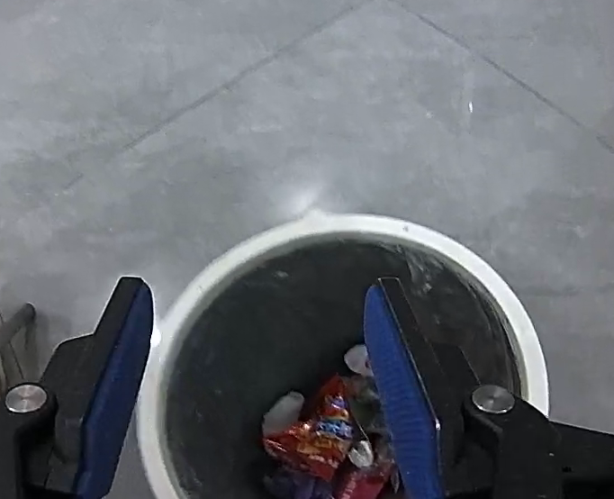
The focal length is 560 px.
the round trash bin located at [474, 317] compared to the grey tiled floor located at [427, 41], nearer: The round trash bin
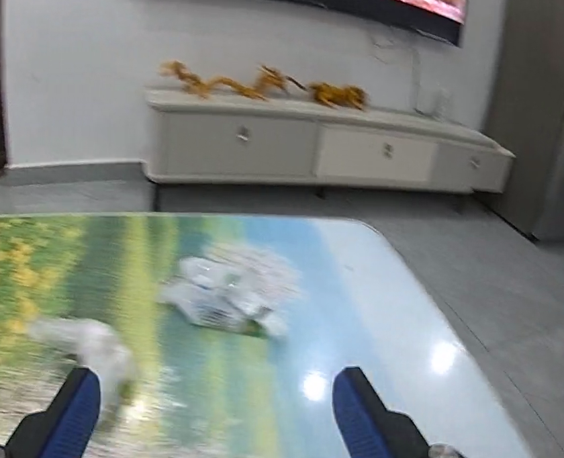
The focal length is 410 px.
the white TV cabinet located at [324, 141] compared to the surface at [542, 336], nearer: The surface at [542, 336]
